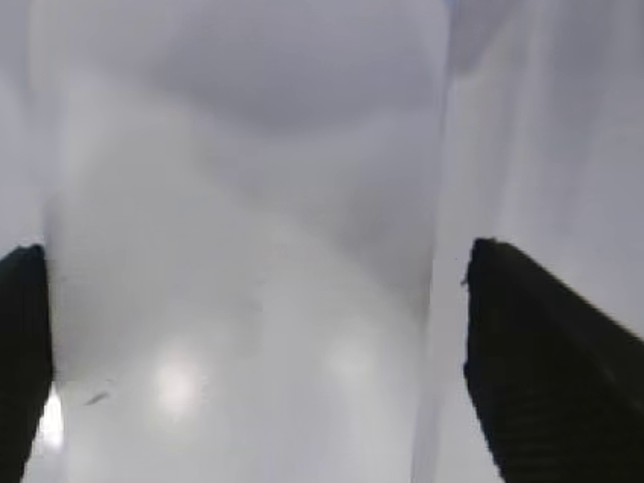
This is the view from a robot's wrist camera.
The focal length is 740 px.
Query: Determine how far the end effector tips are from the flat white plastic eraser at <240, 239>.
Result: ~0.011 m.
